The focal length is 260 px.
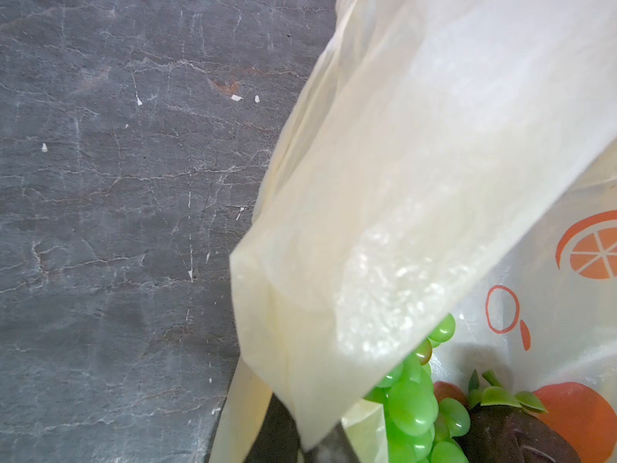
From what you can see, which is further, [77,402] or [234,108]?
[234,108]

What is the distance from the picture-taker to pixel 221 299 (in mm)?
150

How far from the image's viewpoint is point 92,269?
0.134m

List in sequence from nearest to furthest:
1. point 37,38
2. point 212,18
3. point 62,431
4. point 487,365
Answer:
point 62,431 < point 37,38 < point 212,18 < point 487,365

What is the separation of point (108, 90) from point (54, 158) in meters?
0.048

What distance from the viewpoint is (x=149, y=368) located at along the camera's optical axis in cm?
13.5

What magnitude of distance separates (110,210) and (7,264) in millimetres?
48

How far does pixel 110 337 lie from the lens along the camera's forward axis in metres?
0.131

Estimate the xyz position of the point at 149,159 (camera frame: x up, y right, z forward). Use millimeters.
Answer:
(40, -95, 151)

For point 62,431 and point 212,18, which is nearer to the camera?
point 62,431

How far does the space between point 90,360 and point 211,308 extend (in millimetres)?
60

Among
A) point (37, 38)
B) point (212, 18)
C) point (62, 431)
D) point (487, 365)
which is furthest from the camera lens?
point (487, 365)

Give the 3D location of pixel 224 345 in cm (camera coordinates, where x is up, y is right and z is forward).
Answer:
(-6.0, -4.8, 14.7)

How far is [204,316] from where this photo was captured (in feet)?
0.480

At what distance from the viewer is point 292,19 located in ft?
0.652

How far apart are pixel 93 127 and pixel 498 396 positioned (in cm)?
29.1

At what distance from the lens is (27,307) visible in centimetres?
12.3

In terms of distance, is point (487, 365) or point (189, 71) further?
point (487, 365)

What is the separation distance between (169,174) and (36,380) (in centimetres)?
11.2

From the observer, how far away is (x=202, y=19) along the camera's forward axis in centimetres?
17.6

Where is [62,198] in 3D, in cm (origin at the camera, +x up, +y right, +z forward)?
(1.7, -13.2, 13.4)

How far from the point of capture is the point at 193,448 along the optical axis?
0.135m

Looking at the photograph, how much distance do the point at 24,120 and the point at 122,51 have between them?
66mm
